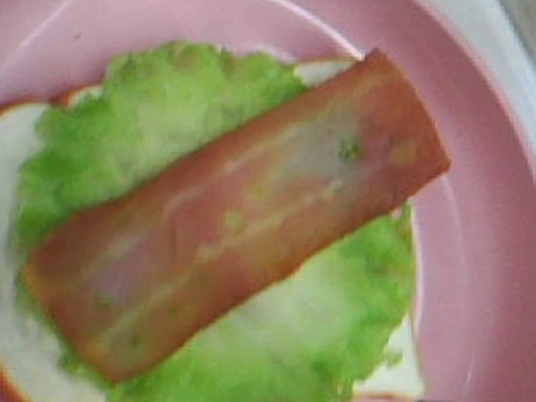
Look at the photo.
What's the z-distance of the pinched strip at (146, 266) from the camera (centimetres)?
21.6
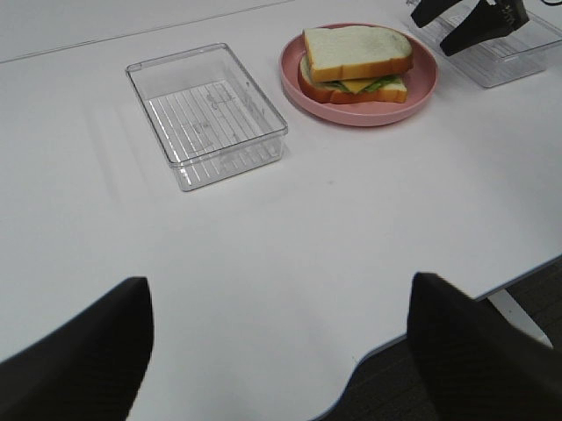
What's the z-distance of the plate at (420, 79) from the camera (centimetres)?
58.5
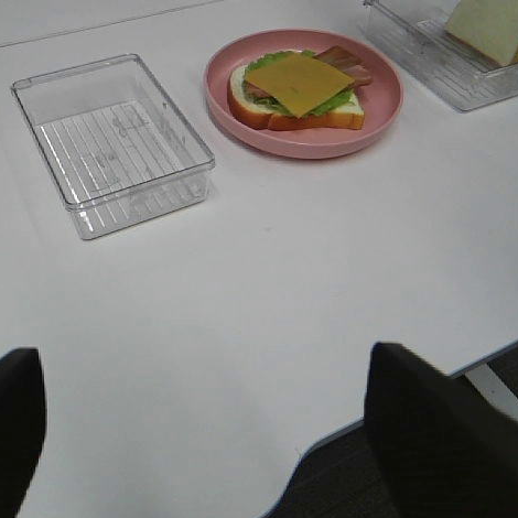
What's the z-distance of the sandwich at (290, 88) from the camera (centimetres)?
55.9
